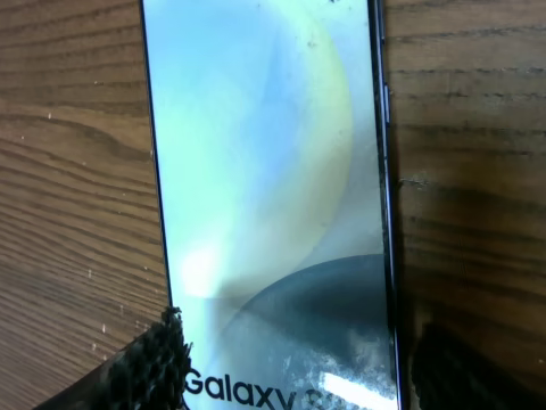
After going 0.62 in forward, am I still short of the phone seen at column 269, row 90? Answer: yes
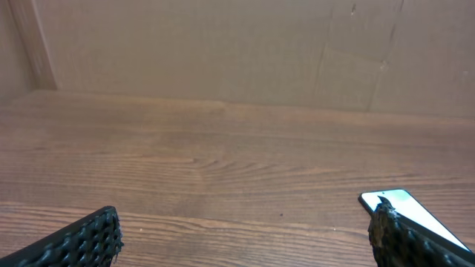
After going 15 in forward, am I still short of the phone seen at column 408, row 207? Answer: no
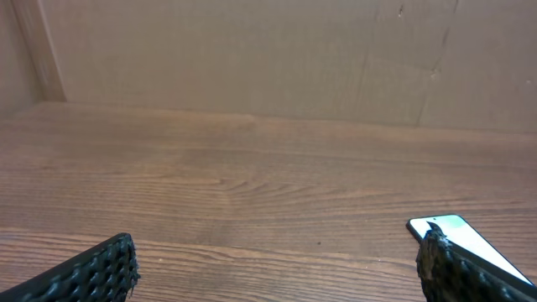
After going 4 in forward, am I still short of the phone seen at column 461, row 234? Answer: yes
